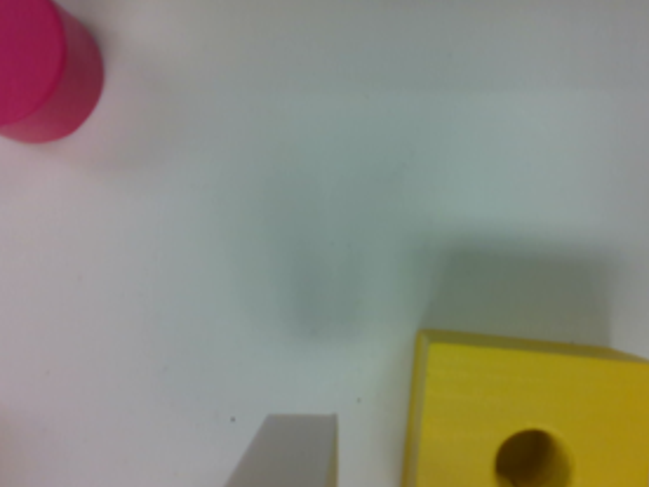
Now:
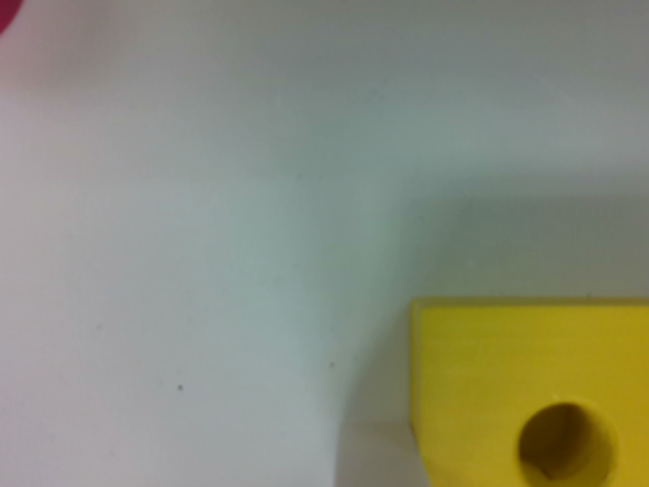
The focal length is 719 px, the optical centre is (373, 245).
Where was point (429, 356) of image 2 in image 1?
[423, 391]
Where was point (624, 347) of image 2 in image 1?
[579, 384]
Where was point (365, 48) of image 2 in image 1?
[370, 127]
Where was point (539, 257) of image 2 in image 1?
[515, 303]
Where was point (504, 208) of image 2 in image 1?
[485, 261]
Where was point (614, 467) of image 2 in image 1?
[571, 480]
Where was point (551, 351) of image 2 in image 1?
[521, 388]
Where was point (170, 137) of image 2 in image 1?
[207, 202]
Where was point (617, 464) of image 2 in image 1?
[573, 478]
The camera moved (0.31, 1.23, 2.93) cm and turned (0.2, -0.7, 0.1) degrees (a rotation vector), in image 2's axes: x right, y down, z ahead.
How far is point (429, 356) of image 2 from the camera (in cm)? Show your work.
In image 1: (423, 391)
Lens distortion: small
Corrected for the turn = (423, 391) rotated by (-0.2, 0.7, -0.1) degrees = (432, 394)
Parallax in y = 394 - 356 = 38 px
Pixels from centre = 394 - 245 = 149 px
Depth = (focal length * move down - pixels from centre * move ahead) / parallax = (719 * 1.23 - 149 * 2.93) / 38 = (884.37 - 436.57) / 38 = 447.8 / 38 = 11.8 cm
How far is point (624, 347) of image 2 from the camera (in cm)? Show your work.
In image 1: (579, 384)
Lens distortion: small
Corrected for the turn = (579, 384) rotated by (-0.2, 0.7, -0.1) degrees = (589, 387)
Parallax in y = 387 - 347 = 40 px
Pixels from centre = 387 - 245 = 142 px
Depth = (focal length * move down - pixels from centre * move ahead) / parallax = (719 * 1.23 - 142 * 2.93) / 40 = (884.37 - 416.06) / 40 = 468.31 / 40 = 11.7 cm
